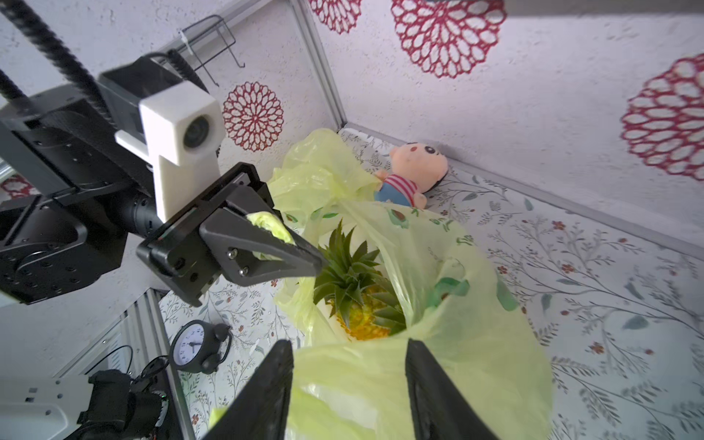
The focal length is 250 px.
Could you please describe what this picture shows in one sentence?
A robot arm is beside an open, translucent yellow-green plastic bag with a pineapple-like item inside, on a surface with a leafy floral pattern, with a doll lying behind it.
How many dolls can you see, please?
Just one doll.
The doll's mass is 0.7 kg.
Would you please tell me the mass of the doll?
The doll's mass is 0.7 kg.
From where this photo was taken, how far away is the striped shirt at (403, 186), in centimeters?
~49.3 cm
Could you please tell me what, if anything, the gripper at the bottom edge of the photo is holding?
The dark gripper fingers at the bottom edge don't appear to be holding anything, though they are right by the plastic bag.
